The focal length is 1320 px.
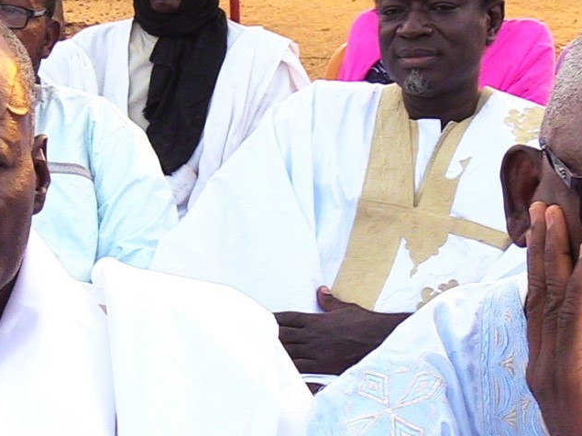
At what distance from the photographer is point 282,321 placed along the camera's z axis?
3.47m

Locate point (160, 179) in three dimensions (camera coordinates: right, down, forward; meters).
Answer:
(-0.40, -0.12, 4.11)

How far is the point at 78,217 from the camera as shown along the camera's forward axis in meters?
3.97

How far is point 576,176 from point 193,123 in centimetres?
352

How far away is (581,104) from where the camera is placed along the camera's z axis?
1.75 meters

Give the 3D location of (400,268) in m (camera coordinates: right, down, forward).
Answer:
(0.30, 0.14, 3.62)

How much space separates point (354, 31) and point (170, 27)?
0.74 m

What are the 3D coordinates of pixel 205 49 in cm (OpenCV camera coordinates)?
(-34, -66, 531)

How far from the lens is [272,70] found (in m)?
5.30

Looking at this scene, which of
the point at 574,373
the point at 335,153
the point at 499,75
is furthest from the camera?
the point at 499,75

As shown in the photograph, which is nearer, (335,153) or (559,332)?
(559,332)

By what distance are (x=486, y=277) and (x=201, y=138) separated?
1872 mm

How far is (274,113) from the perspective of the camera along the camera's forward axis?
388cm

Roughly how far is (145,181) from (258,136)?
0.42 metres

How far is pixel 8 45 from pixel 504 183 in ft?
2.81

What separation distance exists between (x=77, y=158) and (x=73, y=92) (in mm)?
253

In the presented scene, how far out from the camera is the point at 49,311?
2.11 m

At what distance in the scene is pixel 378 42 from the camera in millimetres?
4830

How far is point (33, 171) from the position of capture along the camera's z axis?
2.19m

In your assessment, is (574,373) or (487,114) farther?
(487,114)

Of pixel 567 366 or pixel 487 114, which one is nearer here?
pixel 567 366

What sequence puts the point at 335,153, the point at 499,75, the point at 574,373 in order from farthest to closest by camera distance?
the point at 499,75
the point at 335,153
the point at 574,373

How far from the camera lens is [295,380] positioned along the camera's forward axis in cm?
220
